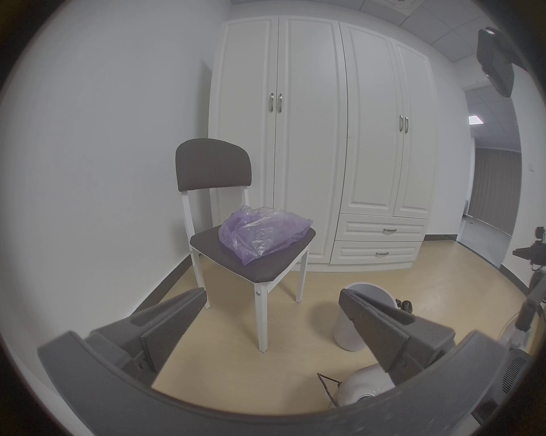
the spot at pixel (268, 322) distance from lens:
61.6 centimetres
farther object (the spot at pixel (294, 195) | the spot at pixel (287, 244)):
the spot at pixel (294, 195)
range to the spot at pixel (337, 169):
76.1 centimetres
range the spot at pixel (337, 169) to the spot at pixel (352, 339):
81.6 centimetres
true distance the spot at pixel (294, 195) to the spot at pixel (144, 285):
95.1 centimetres
